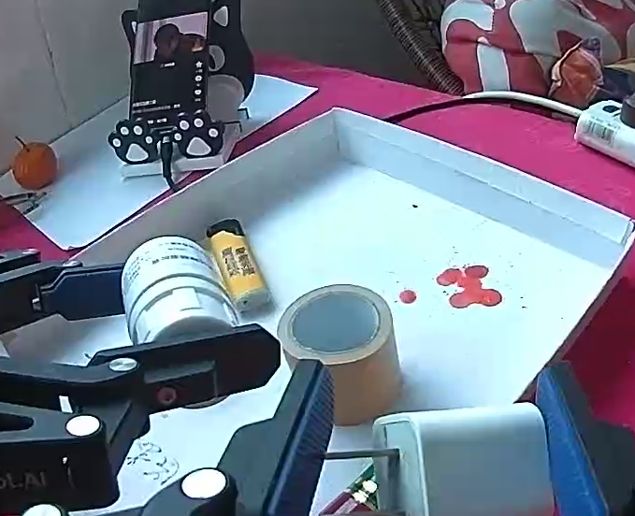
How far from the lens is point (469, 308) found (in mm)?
308

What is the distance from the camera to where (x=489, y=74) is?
1.609 ft

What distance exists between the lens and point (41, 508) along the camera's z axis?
0.249ft

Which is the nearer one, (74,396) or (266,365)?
(74,396)

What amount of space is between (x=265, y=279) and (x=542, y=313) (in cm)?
16.6

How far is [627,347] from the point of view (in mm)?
267

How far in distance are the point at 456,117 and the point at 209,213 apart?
233mm

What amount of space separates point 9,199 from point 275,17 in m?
0.426

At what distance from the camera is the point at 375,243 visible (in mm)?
364

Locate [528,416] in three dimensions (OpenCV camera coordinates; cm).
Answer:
(4.1, 3.2, 10.7)

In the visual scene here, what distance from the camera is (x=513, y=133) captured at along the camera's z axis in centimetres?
44.8

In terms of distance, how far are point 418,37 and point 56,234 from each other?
0.384m

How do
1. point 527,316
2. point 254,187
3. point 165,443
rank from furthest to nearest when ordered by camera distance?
point 254,187 → point 527,316 → point 165,443

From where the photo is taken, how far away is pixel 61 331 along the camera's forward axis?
1.111ft

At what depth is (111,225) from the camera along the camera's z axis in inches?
16.90

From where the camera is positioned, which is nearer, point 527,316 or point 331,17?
point 527,316

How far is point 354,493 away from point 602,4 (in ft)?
1.906

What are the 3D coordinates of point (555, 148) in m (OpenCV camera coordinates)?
(0.187, -0.087, 0.423)

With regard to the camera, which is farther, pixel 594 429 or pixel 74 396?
pixel 74 396

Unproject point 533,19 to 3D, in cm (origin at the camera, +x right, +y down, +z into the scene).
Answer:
(19.7, -22.7, 48.1)

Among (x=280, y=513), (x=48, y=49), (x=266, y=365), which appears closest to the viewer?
(x=280, y=513)

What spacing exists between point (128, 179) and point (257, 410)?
0.280m

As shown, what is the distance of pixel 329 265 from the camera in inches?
13.98
